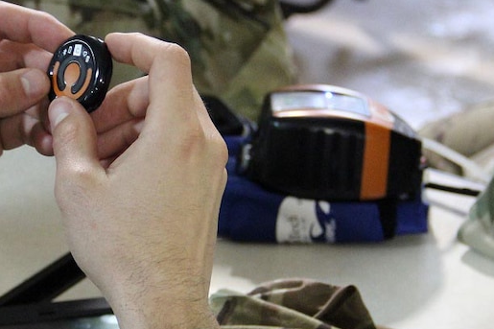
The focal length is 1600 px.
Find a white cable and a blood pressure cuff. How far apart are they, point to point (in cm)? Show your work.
White cable: pixel (458, 161), depth ≈ 153.4 cm
Blood pressure cuff: pixel (309, 214), depth ≈ 129.2 cm
Difference in the image plane ≈ 17.6 cm
Depth difference = 153.4 - 129.2 = 24.2 cm
Straight-line distance = √(difference in the image plane² + depth difference²) = √(17.6² + 24.2²) = 29.9 cm
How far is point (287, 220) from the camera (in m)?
1.295
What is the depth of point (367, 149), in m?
1.278
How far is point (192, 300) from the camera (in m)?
0.973
